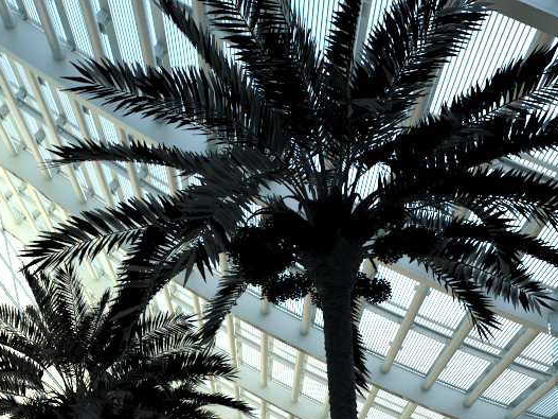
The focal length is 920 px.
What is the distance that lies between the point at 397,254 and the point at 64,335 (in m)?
6.74

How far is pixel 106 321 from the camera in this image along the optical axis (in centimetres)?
1337

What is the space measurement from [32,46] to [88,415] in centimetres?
658

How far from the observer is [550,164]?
11.5m

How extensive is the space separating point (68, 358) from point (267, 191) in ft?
13.0

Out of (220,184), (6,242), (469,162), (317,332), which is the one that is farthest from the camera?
(6,242)

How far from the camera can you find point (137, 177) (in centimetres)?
1780

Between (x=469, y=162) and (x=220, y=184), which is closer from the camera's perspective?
(x=220, y=184)

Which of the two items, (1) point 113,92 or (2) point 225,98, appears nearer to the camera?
(2) point 225,98

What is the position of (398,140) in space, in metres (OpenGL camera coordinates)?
(1.02, 0.56, -8.27)

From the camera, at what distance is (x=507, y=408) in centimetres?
1944

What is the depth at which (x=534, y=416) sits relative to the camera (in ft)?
20.2

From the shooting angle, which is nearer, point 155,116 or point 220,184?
point 220,184

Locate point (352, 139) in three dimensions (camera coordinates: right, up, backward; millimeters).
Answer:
(594, 543, -7869)

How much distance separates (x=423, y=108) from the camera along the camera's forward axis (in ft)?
36.5

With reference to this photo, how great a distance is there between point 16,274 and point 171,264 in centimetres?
2006

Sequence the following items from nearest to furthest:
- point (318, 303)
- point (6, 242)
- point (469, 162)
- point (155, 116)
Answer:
point (469, 162)
point (318, 303)
point (155, 116)
point (6, 242)

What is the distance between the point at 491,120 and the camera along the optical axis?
8190 millimetres

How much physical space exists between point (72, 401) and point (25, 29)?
619 cm

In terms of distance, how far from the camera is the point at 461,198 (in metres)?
7.09

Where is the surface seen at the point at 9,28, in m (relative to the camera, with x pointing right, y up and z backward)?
(-4.24, 2.74, -15.68)

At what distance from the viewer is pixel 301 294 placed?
872cm

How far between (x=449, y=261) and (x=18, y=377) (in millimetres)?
7714
